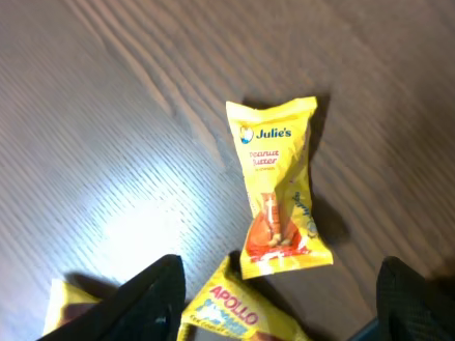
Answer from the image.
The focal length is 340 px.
1. What advance is still needed to bring the fingertips level with the yellow snack packet at (283, 247) (m)?
0.102 m
2. Are the gripper and the yellow snack packet at (283, 247) aligned to within 0.043 m?
No
